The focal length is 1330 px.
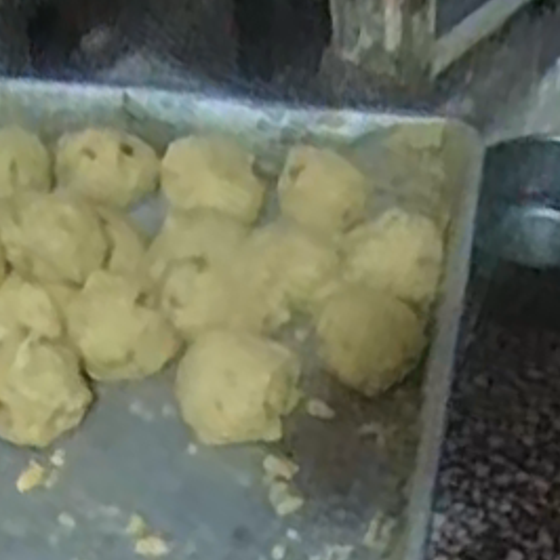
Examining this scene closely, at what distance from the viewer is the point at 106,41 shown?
4.455 ft

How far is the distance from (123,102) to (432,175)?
175 millimetres

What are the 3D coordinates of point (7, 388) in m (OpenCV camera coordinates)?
(-0.120, 0.048, 0.594)

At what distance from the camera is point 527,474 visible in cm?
92.0

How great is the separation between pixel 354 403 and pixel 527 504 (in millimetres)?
337

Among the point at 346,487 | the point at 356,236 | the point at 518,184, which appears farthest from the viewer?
the point at 518,184

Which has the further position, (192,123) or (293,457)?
(192,123)

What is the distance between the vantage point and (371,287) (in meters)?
0.640

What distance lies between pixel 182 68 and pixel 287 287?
758 mm

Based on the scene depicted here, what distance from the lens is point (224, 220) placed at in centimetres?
66.3

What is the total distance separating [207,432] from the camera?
595 millimetres

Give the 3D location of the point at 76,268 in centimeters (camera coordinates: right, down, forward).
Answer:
(-9.7, -0.5, 64.1)

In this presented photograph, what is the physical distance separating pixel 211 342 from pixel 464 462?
368 millimetres

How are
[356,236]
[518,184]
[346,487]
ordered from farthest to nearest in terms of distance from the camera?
[518,184], [356,236], [346,487]

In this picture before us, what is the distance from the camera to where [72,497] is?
588 millimetres

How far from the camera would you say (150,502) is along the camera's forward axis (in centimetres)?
58.1

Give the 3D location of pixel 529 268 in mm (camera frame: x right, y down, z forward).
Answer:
(195, -9, 1028)

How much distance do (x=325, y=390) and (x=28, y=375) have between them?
13.7 centimetres

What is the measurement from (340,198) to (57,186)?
0.150m

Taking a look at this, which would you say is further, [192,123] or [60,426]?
[192,123]

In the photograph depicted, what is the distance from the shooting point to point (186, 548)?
0.561m

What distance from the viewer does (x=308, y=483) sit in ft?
1.917

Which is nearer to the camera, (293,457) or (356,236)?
(293,457)
